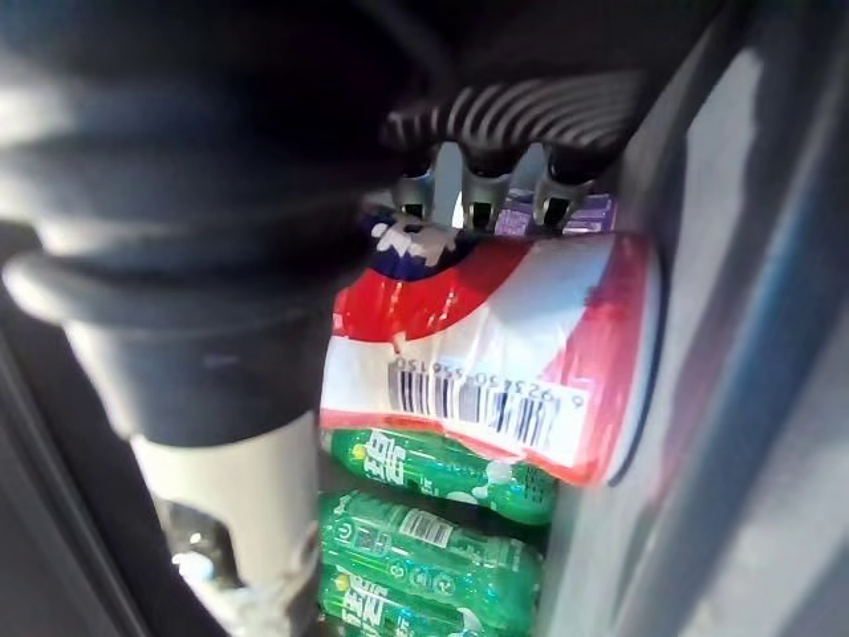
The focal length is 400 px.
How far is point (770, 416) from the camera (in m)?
0.045
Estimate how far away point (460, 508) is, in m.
0.289
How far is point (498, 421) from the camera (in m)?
0.091
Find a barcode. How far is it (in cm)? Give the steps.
Location: (419, 524)
Opposite edges: (404, 519), (449, 535)
Apparent span = sqrt((449 - 404)^2 + (535 - 519)^2) = 48 px
True span ≈ 3.2 cm
Distance from the camera = focal length * true span / apparent span = 400 * 3.2 / 48 = 26.7 cm
